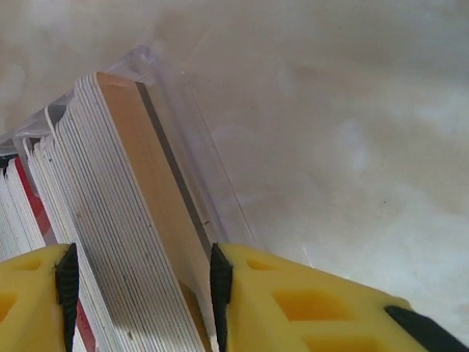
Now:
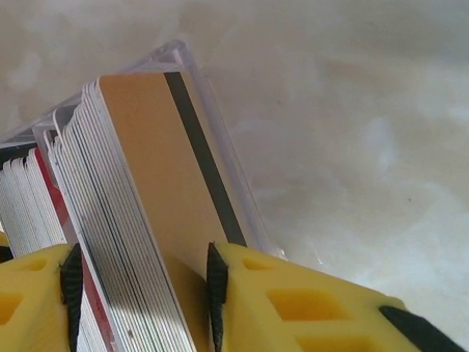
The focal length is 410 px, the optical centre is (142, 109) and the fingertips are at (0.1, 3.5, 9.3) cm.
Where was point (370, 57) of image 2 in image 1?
[340, 61]
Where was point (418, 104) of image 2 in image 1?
[388, 107]
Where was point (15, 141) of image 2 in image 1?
out of view
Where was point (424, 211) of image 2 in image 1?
[400, 213]
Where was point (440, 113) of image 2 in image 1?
[409, 115]
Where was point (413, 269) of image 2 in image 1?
[391, 273]
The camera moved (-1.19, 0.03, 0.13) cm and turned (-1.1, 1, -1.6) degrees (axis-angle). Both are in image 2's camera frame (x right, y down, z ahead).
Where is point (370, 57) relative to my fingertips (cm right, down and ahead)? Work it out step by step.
In image 1: (340, 61)
Lens distortion: small
With the camera's turn undone = (340, 61) rotated by (1.1, -1, 1.6) degrees = (333, 59)
Shift in x = 333 − 370 = -37 px
Pixels from centre = 333 − 142 = 191 px
Depth = (focal length × move right − pixels from centre × move ahead) / shift = (410 × (-1.19) − 191 × 0.13) / (-37) = (-487.9 − 24.83) / (-37) = -512.73 / (-37) = 13.9 cm
Right of the camera = (x − centre x) × depth / focal length = (370 − 142) × 13.9 / 410 = 7.7 cm
Down from the camera = (y − centre y) × depth / focal length = (57 − 109) × 13.9 / 410 = -1.8 cm
Offset = (right, down, depth) − fingertips = (7.7, -1.8, 13.9) − (0.1, 3.5, 9.3) = (7.6, -5.3, 4.6) cm
Between the fingers? no
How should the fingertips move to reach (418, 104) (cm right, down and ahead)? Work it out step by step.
In image 1: (388, 107)
Lens distortion: small
With the camera's turn undone = (388, 107) rotated by (1.1, -1, 1.6) degrees = (378, 106)
Shift in x = 378 − 418 = -40 px
Pixels from centre = 378 − 142 = 236 px
Depth = (focal length × move right − pixels from centre × move ahead) / shift = (410 × (-1.19) − 236 × 0.13) / (-40) = (-487.9 − 30.68) / (-40) = -518.58 / (-40) = 13.0 cm
Right of the camera ≈ 8.9 cm
Down from the camera ≈ -0.2 cm
Offset = (right, down, depth) − fingertips = (8.9, -0.2, 13.0) − (0.1, 3.5, 9.3) = (8.8, -3.7, 3.7) cm
Between the fingers? no
